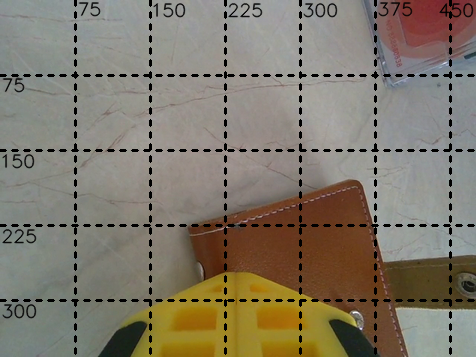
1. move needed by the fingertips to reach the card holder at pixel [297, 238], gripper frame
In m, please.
0.023 right; 0.006 up; 0.018 forward
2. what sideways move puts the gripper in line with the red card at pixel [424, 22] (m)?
0.101 right
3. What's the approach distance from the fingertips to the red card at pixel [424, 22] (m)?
0.107
